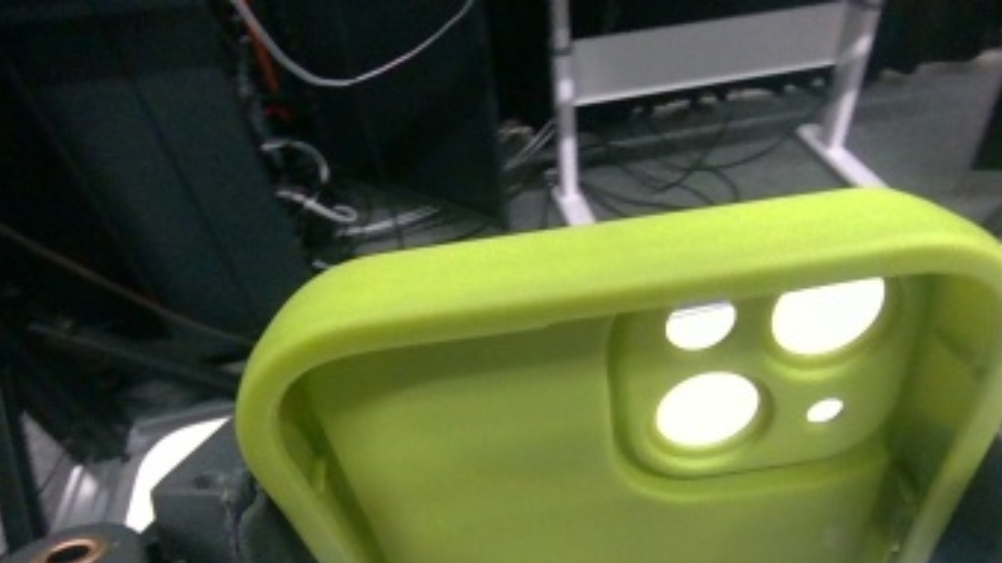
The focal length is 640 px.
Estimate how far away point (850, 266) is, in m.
0.053
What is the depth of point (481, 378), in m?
0.065
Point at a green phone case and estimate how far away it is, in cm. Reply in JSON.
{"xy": [584, 543], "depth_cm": 8.0}
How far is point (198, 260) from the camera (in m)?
1.068
